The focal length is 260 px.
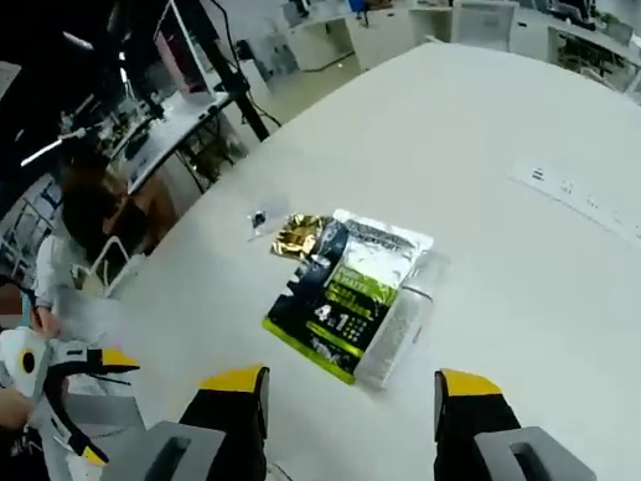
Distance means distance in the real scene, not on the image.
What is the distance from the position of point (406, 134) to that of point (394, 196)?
0.450 ft

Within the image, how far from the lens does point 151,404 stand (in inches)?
10.03

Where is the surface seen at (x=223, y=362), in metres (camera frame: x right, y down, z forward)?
(-0.111, 0.135, 0.256)

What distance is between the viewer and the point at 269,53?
10.021 feet

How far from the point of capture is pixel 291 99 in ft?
8.353

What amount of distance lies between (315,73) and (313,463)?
3636mm

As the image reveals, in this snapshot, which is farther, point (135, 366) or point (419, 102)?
point (419, 102)

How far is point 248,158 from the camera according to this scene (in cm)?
50.3

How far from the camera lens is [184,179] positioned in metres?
1.542

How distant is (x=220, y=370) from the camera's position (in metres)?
0.252

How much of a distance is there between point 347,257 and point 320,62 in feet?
11.486

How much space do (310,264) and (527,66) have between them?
2.482ft

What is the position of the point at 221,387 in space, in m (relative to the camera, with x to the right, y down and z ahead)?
(-0.038, 0.054, 0.081)

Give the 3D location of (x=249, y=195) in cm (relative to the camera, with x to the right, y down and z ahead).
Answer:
(-11.7, -7.5, 41.8)

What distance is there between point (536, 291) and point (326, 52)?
365.3 centimetres

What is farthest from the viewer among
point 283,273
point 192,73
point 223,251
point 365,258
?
point 192,73

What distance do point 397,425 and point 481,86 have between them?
0.595 m

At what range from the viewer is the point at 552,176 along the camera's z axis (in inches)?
9.00

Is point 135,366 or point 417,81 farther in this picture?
point 417,81

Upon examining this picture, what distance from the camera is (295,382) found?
217 mm

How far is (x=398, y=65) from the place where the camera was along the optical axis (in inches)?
22.60

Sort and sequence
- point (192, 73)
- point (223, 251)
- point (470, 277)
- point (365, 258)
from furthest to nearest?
point (192, 73) > point (223, 251) > point (365, 258) > point (470, 277)

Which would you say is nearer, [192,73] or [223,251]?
[223,251]
